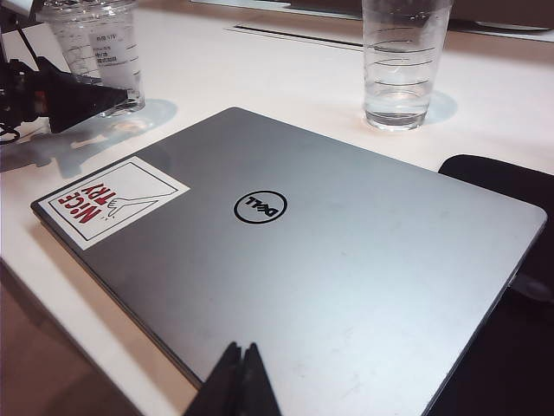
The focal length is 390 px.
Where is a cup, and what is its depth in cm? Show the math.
Location: (404, 30)
Edge pixels: (364, 65), (437, 65)
Size in pixels = 437 − 364 = 73 px
True size ≈ 6.9 cm
Distance = focal length × true size / size in pixels = 390 × 6.9 / 73 = 36.9 cm
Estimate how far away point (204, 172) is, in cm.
33.6
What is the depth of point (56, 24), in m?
0.366
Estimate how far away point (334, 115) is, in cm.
45.3
